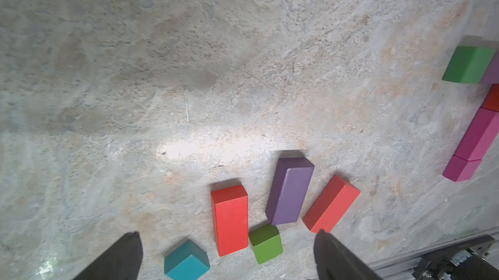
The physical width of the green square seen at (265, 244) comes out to one inch.
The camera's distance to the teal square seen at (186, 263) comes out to seven inches.
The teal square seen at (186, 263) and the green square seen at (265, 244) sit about three inches from each other.
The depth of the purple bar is seven inches.
